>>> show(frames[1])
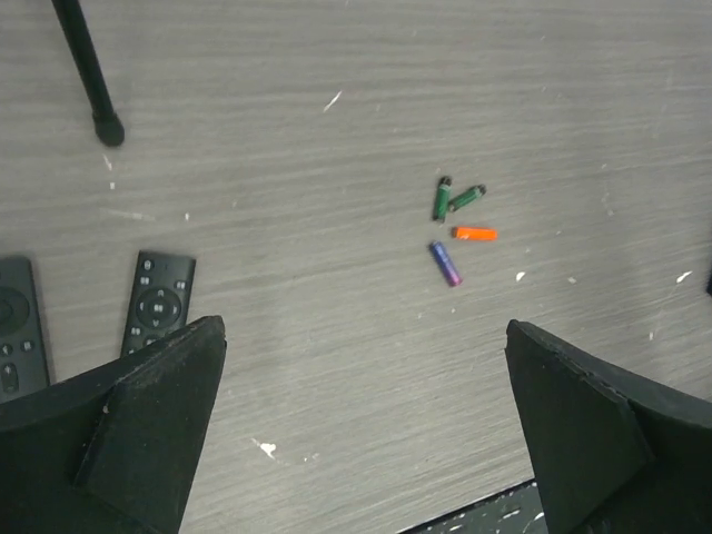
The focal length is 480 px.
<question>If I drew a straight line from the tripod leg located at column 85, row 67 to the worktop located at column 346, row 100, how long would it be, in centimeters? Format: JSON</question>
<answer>{"value_cm": 20.4}</answer>
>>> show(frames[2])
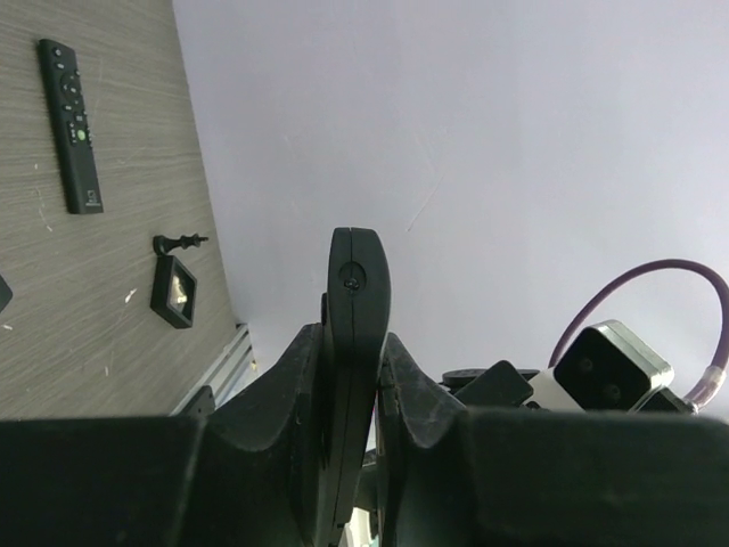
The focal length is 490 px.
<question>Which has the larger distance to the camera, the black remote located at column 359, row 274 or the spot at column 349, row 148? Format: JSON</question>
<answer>{"value": "spot at column 349, row 148"}</answer>
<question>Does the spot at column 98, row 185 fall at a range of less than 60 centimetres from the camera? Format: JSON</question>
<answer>{"value": true}</answer>
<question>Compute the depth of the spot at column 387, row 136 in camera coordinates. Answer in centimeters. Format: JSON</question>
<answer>{"value_cm": 78.0}</answer>
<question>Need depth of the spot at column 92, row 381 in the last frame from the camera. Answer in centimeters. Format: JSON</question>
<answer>{"value_cm": 44.4}</answer>
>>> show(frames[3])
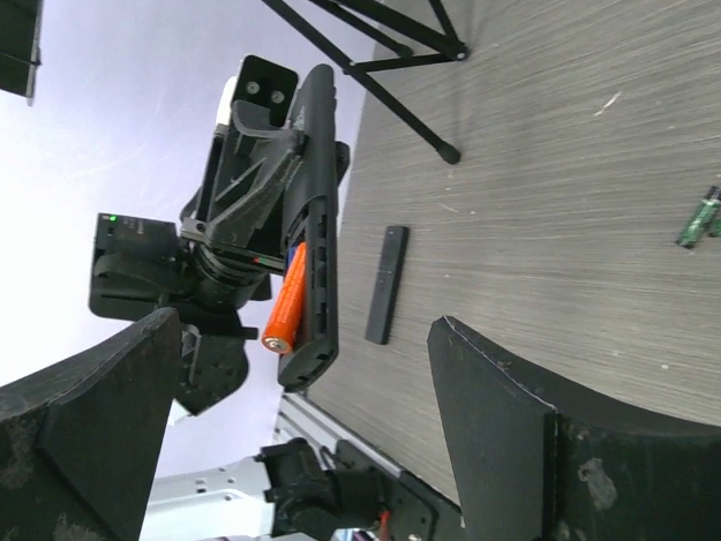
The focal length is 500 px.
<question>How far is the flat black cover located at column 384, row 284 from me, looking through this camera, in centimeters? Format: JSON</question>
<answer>{"value_cm": 63.8}</answer>
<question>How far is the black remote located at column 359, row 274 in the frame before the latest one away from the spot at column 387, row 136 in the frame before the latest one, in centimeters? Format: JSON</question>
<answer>{"value_cm": 70.9}</answer>
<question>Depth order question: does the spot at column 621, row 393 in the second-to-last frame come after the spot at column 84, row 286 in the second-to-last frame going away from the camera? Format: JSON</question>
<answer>{"value": false}</answer>
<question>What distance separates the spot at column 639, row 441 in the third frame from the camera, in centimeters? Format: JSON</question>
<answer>{"value_cm": 5.8}</answer>
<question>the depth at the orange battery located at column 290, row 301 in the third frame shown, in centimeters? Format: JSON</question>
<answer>{"value_cm": 16.2}</answer>
